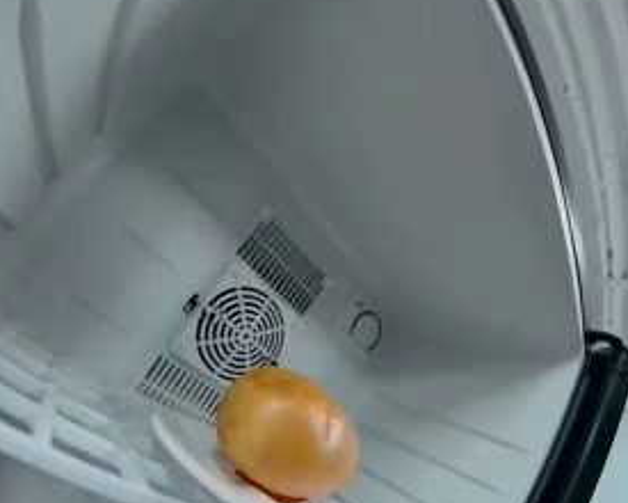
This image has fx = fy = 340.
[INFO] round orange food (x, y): (286,435)
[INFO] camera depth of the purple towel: not in view
